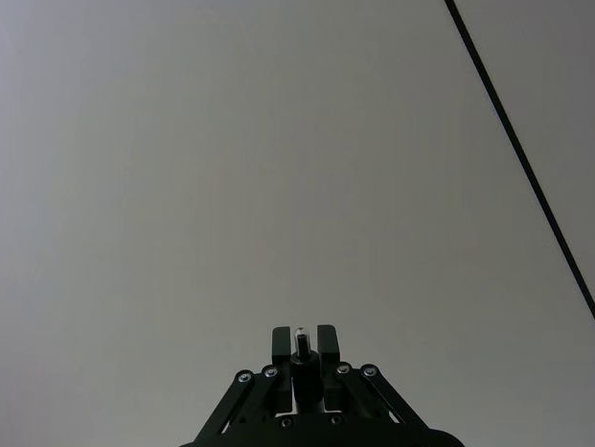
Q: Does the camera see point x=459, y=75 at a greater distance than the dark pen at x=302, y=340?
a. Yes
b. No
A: a.
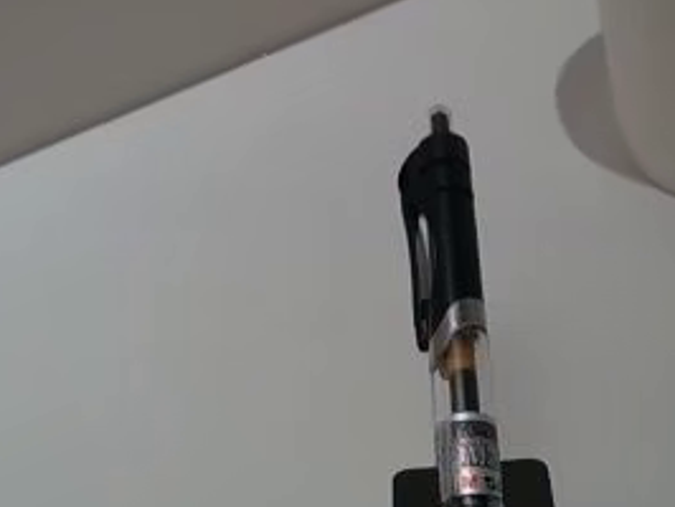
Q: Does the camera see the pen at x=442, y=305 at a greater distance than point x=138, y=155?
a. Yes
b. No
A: b.
